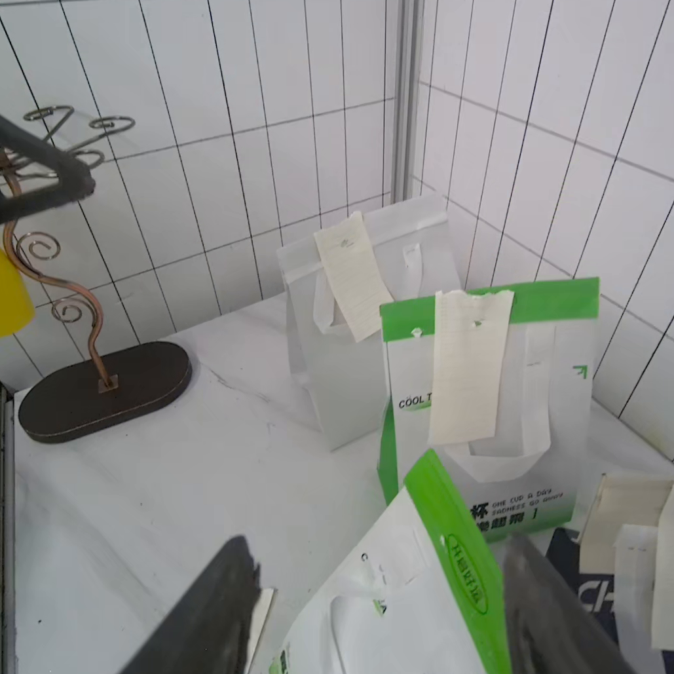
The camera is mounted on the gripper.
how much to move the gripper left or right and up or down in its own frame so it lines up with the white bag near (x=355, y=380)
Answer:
left: 1.0 inches and down: 8.9 inches
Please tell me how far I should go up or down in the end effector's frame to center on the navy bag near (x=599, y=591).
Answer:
down: 8.3 inches
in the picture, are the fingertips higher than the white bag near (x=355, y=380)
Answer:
no
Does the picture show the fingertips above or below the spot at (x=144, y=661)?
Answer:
above
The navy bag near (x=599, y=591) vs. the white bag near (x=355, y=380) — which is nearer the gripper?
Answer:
navy bag
